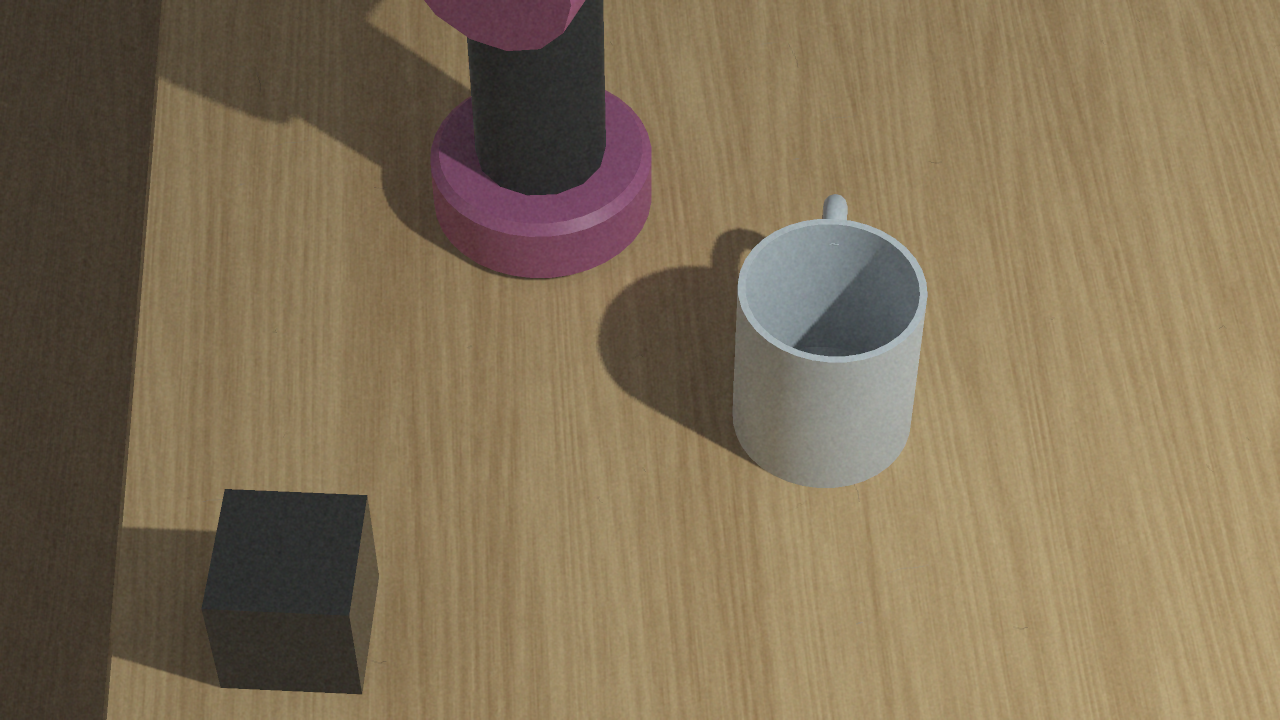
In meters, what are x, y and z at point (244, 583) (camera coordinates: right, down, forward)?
(-0.148, 0.084, 0.959)

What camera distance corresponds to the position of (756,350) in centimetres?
100.9

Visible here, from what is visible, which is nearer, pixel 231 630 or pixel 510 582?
pixel 231 630

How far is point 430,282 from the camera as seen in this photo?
3.692ft

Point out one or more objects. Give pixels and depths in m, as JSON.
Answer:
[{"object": "mug", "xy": [827, 312], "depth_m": 1.079}]

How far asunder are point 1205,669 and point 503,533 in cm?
28.3

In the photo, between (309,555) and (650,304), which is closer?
(309,555)

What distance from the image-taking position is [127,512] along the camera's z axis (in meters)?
1.048

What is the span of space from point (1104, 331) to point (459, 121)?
29.7cm

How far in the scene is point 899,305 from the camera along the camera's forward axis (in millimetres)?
1049

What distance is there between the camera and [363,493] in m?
1.053

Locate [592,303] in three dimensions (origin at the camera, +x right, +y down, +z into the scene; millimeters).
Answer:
(-21, -25, 1118)

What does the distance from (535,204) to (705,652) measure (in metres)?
0.220

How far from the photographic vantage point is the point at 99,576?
6.357 feet

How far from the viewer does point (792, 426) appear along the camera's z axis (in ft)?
3.371

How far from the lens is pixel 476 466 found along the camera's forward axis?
1.062 meters

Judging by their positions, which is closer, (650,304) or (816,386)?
(816,386)

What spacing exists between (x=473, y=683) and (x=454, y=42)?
0.357 meters
